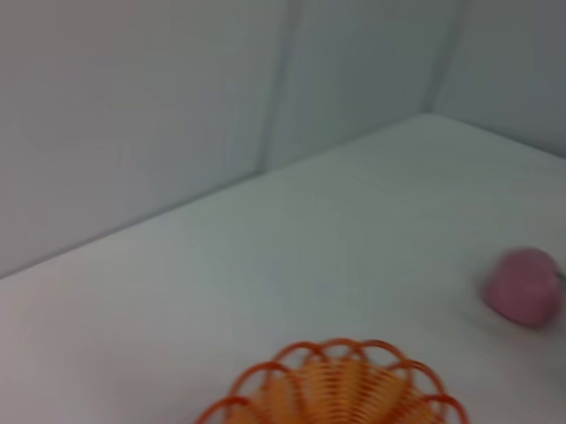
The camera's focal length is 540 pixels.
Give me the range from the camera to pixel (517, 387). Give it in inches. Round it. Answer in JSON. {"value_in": 14}
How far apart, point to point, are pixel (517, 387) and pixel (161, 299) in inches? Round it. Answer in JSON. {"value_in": 10}
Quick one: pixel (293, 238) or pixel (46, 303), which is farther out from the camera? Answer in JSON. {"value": "pixel (293, 238)"}
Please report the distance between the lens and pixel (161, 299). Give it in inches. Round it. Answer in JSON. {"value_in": 16}
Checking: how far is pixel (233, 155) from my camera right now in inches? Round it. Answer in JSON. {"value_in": 21}
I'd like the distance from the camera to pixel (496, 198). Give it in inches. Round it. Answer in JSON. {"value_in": 24}
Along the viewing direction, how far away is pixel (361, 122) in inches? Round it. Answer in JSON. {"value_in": 28}
